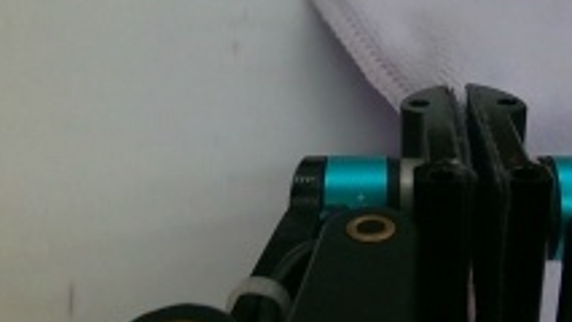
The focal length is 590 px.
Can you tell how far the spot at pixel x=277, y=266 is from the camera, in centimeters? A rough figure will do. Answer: 8 centimeters.
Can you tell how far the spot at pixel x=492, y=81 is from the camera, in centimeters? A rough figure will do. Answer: 15 centimeters.
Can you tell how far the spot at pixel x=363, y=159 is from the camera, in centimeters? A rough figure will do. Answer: 9 centimeters.
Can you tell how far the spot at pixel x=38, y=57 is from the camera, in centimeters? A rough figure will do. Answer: 15 centimeters.
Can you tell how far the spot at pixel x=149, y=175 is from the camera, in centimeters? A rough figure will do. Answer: 14 centimeters.
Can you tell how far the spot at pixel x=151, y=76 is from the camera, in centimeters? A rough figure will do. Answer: 15 centimeters.
